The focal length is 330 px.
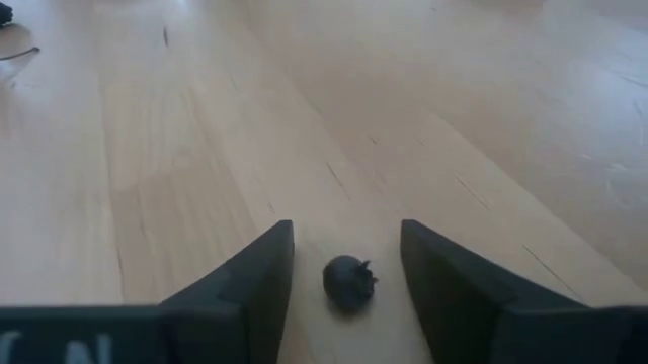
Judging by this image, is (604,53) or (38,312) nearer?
(38,312)

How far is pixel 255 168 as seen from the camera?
0.436 feet

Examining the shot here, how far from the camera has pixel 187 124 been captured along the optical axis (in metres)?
0.15

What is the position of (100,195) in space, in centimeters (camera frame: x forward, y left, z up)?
(12.8, 8.8, -0.6)

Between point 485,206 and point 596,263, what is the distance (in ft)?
0.12

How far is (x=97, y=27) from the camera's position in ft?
0.73

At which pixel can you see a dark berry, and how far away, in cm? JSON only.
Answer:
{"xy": [348, 281], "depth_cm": 9.6}

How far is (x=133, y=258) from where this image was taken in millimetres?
110

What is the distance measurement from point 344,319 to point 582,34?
0.669ft

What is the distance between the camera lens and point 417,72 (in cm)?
16.8

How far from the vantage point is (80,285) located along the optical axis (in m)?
0.10

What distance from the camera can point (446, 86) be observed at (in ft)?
0.52

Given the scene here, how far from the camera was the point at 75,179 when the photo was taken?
13.4 centimetres

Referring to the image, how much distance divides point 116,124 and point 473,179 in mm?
160

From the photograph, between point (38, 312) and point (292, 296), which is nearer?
point (38, 312)

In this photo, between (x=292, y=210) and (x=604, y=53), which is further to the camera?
(x=604, y=53)

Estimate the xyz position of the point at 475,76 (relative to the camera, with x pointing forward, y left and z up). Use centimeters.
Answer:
(16.3, -7.6, 5.2)

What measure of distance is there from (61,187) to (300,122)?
0.334 feet
